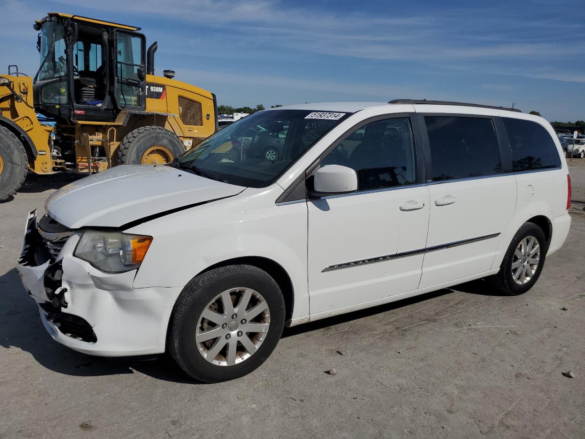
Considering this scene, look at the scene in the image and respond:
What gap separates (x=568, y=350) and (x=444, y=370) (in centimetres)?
117

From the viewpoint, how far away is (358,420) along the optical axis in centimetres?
289

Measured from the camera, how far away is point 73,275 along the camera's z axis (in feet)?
9.22

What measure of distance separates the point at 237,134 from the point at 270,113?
0.35 m

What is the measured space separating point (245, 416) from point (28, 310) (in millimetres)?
2263

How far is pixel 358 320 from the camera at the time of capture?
14.0 feet

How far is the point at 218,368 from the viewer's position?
312cm

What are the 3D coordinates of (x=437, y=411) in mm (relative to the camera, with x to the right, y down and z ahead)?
(883, 1166, 3018)

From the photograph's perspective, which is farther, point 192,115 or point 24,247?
point 192,115

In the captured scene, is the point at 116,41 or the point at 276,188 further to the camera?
the point at 116,41

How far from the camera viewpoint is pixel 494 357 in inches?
147

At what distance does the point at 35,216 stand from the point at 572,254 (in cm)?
656

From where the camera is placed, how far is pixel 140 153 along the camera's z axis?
32.9ft

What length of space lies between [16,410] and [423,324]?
3059mm

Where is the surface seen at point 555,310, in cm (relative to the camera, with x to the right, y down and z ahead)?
(252, 87, 474)

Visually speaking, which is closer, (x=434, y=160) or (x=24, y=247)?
(x=24, y=247)

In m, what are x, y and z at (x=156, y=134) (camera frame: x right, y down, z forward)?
(-2.79, -1.76, 10.22)

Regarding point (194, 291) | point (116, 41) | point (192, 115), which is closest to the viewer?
point (194, 291)

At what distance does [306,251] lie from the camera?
10.9 feet

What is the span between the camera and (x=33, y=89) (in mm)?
9555

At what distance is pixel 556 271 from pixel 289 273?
13.9 feet

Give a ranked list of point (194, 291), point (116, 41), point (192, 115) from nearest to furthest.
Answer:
point (194, 291) < point (116, 41) < point (192, 115)

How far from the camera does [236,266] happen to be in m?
3.05
